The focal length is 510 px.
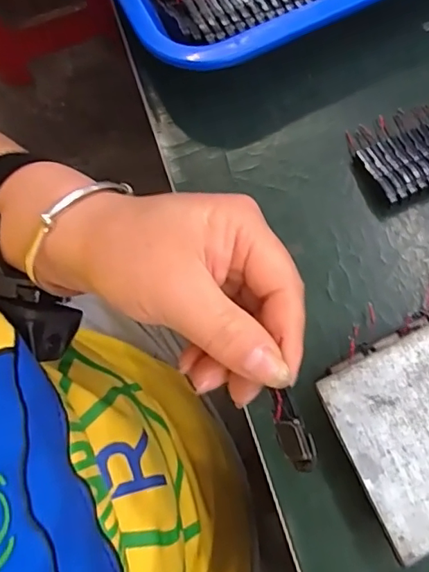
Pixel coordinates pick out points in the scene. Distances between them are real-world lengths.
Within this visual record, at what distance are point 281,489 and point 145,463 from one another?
0.301 ft

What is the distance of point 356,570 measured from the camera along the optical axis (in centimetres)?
24.7

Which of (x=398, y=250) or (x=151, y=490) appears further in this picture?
(x=151, y=490)

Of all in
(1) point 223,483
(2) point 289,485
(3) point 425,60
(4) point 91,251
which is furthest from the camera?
(1) point 223,483

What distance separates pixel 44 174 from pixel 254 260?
0.405 feet

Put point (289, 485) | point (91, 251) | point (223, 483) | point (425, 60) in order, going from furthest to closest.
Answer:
point (223, 483) → point (425, 60) → point (289, 485) → point (91, 251)

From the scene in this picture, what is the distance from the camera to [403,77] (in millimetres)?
296

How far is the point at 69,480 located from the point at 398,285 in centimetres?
18.5

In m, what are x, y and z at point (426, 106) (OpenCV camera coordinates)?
(0.130, -0.110, 0.286)

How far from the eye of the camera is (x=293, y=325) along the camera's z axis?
0.207 m

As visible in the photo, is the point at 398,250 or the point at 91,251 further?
the point at 398,250

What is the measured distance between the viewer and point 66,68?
1.326m

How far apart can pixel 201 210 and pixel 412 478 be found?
146 mm

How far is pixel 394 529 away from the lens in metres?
0.221

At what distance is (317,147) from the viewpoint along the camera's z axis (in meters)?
0.289

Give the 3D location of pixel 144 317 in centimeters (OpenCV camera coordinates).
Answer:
(-2.6, 1.1, 21.2)

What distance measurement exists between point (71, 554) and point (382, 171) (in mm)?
231

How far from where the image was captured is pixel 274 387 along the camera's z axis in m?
0.205

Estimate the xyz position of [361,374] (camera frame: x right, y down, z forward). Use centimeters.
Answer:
(6.9, 3.9, 23.6)

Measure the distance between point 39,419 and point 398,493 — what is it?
16.0 centimetres

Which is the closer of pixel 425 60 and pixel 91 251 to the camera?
pixel 91 251

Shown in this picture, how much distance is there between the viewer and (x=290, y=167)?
28.7 cm

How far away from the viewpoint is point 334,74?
302 millimetres
